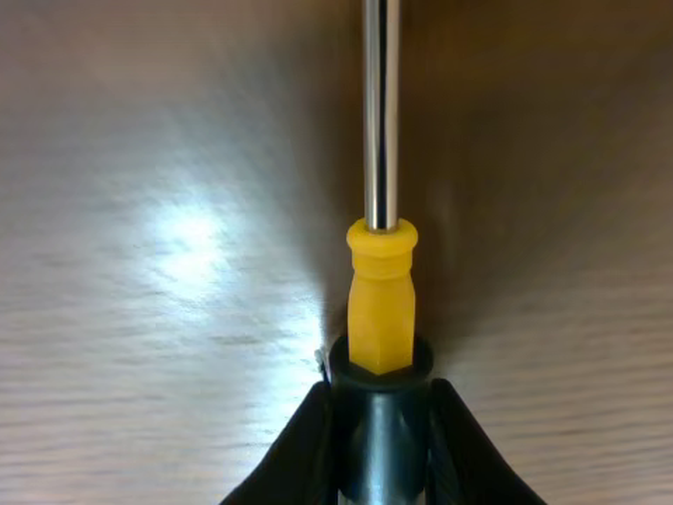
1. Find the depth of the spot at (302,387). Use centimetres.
Approximately 10.8 cm.
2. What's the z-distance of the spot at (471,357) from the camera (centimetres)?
Approximately 10.0 cm.
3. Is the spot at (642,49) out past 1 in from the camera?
Yes.
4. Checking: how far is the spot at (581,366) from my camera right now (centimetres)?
Approximately 9.9 cm.
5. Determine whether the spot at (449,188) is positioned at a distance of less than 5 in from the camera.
Yes.
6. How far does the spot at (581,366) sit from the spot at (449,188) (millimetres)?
Approximately 55 mm.
